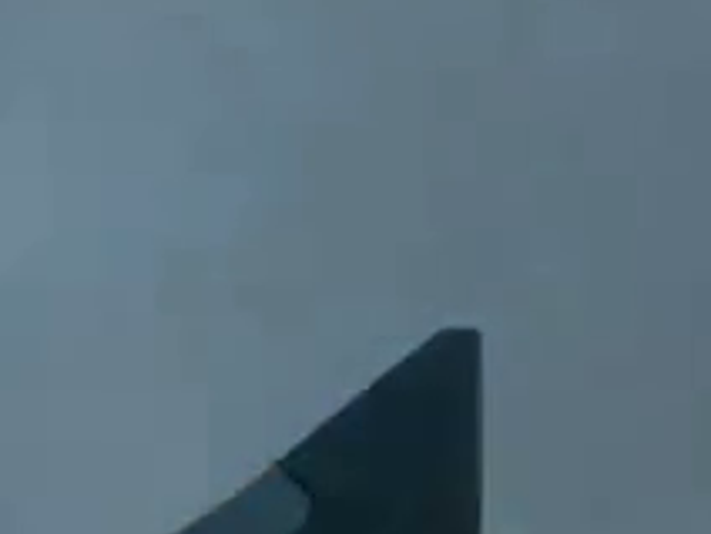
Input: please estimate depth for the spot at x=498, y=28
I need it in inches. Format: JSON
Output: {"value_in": 5.6}
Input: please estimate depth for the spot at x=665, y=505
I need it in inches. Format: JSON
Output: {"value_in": 5.4}
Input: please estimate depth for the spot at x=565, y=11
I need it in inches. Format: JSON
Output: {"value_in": 5.6}
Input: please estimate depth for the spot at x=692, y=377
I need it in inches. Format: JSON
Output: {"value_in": 5.4}
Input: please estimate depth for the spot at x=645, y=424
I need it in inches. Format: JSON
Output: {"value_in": 5.4}
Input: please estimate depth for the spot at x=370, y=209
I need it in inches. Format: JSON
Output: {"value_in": 5.8}
